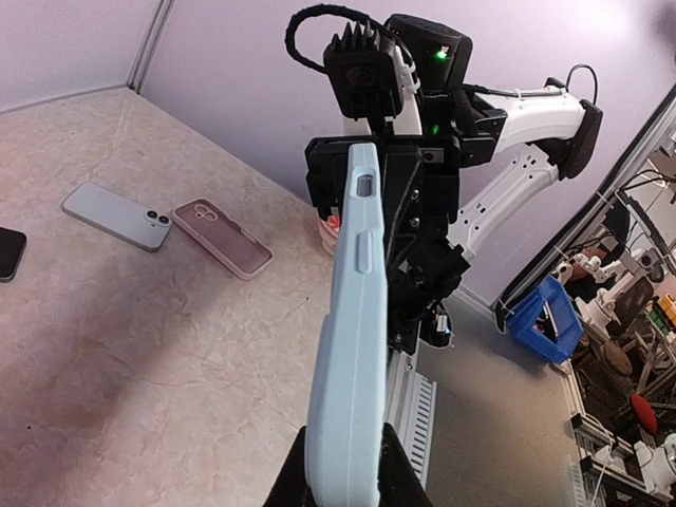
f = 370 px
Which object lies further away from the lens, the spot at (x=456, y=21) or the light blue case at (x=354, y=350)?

The spot at (x=456, y=21)

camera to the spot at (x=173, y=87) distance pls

76 cm

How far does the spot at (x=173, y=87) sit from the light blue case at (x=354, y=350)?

90 cm

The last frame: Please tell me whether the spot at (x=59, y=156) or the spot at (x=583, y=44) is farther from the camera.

The spot at (x=583, y=44)

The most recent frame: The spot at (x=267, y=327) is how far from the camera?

44 cm

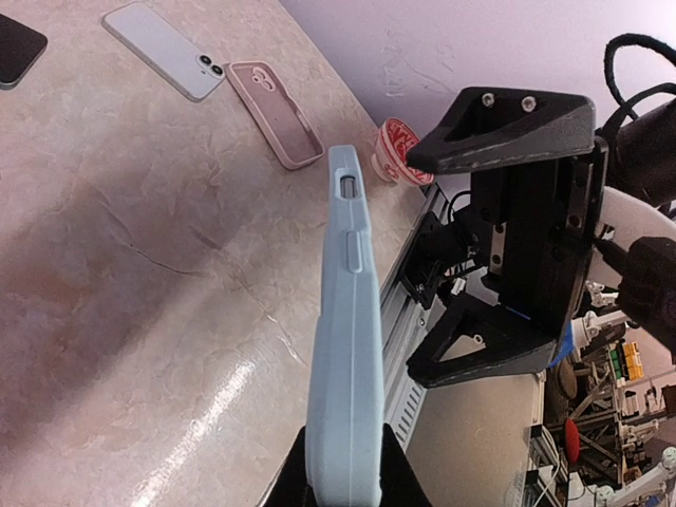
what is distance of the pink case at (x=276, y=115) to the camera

41 cm

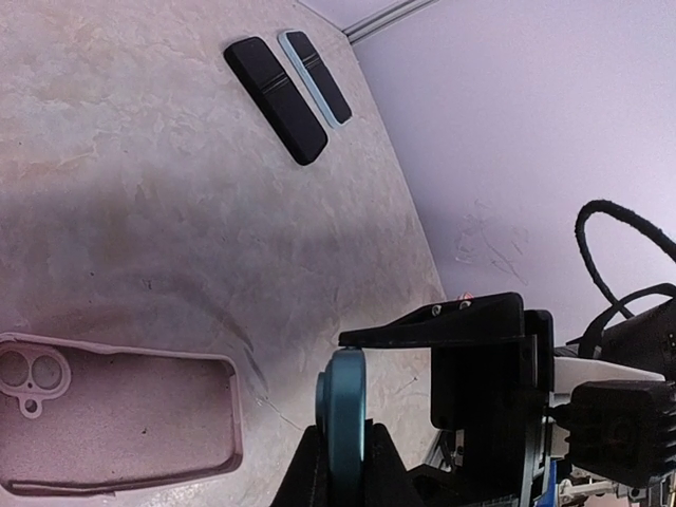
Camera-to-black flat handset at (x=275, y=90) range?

36 cm

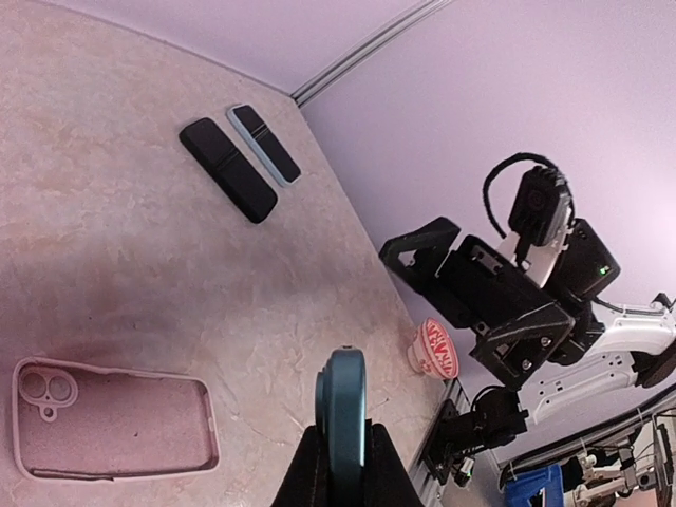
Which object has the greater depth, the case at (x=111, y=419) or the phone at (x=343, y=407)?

The case

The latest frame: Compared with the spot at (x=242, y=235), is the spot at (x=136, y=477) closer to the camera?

Yes

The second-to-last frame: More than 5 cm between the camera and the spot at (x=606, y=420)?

Yes

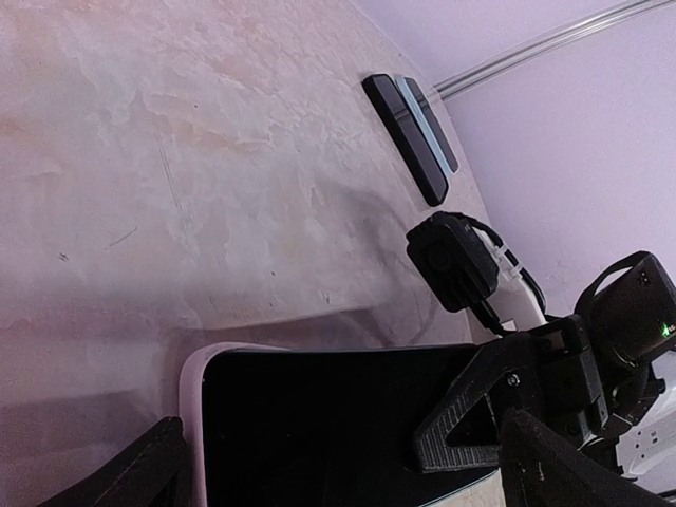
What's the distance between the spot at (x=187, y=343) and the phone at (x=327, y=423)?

6 cm

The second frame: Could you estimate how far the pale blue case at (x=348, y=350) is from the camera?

7 cm

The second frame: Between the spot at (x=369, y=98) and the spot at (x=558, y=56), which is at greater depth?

The spot at (x=369, y=98)

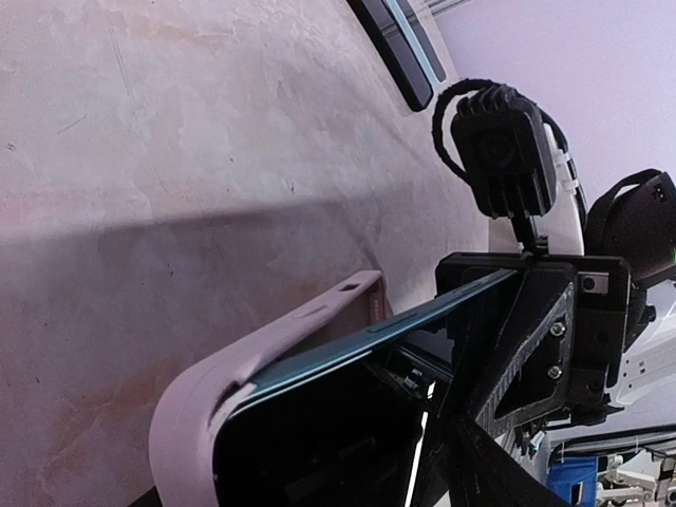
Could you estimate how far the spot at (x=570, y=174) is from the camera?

14 cm

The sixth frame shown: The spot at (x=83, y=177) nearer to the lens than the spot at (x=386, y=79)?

Yes

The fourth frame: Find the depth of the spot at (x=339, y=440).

7 cm

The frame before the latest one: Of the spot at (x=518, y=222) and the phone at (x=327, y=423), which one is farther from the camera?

The spot at (x=518, y=222)

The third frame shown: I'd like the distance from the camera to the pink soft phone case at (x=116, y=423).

15 cm

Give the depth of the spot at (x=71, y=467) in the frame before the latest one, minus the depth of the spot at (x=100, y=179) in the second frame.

-17 cm

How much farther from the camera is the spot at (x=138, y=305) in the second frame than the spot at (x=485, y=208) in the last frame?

8 cm

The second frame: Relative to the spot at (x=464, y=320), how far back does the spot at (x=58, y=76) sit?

4 cm

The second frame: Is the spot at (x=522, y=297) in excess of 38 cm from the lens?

No

